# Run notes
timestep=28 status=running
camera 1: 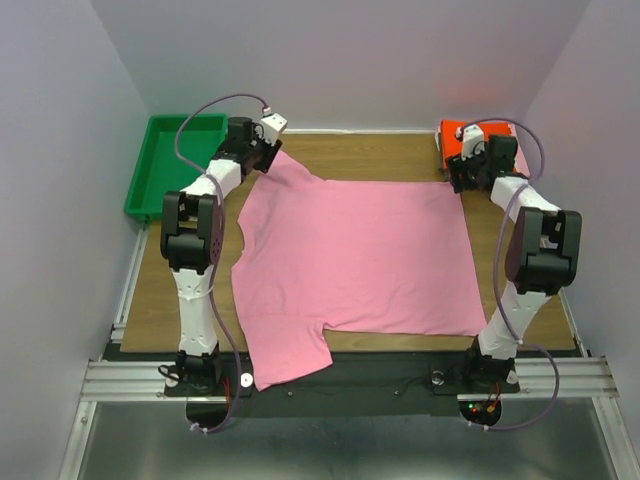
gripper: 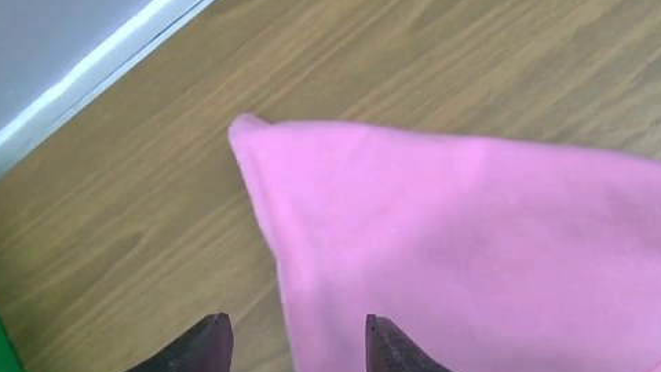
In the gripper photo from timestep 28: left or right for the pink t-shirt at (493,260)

right

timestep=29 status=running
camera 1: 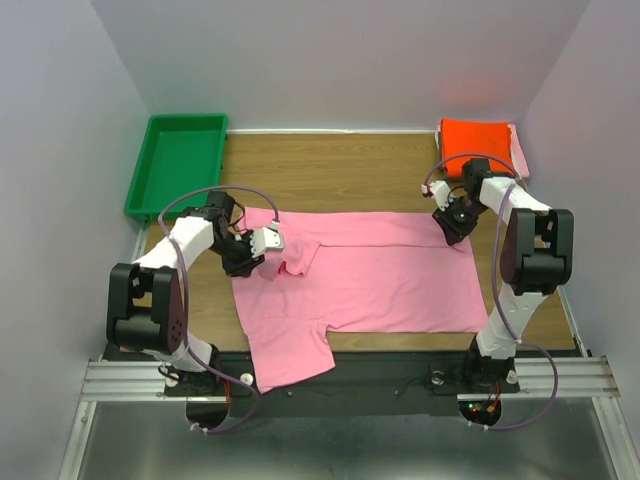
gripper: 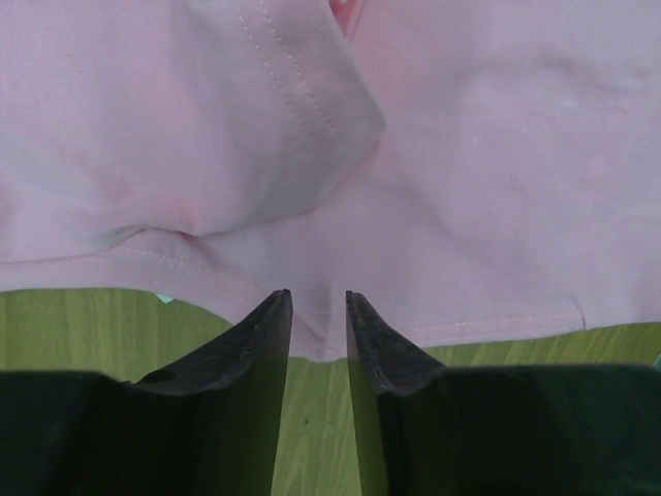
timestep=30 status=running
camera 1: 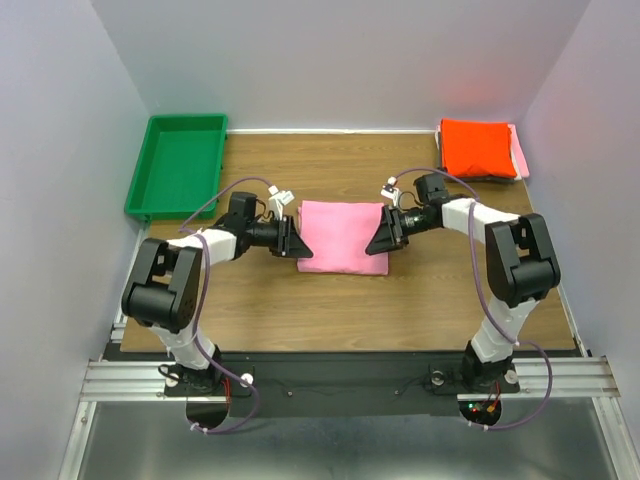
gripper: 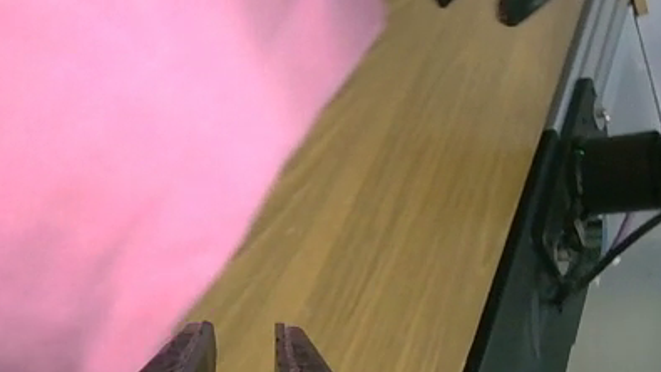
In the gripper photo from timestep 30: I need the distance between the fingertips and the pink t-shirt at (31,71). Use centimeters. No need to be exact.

10

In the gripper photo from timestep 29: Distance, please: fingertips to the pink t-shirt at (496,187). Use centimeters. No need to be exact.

9

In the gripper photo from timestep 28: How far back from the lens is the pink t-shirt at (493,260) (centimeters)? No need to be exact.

21

